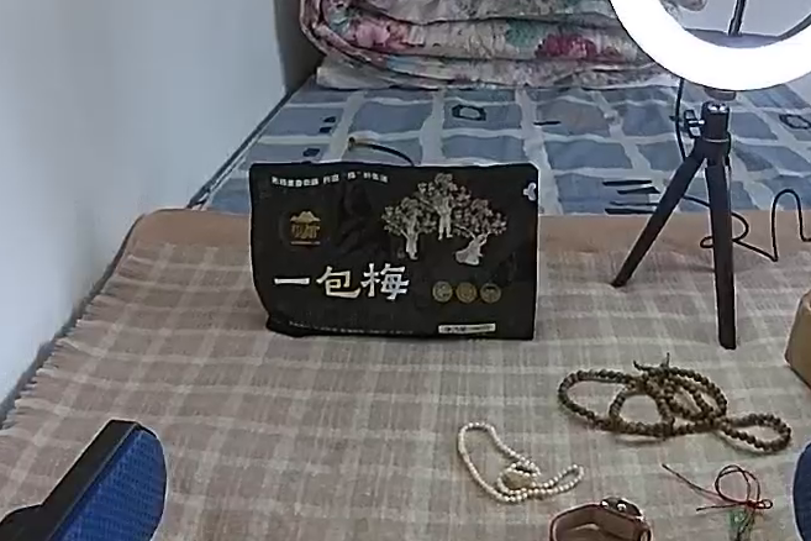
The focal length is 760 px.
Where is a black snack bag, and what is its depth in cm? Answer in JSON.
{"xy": [356, 247], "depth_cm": 61.4}
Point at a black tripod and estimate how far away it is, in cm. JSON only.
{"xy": [705, 158], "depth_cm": 62.9}
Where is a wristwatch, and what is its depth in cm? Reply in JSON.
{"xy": [616, 515], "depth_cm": 42.3}
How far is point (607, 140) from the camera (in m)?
1.15
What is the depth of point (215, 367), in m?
0.58
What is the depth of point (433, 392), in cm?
56.3
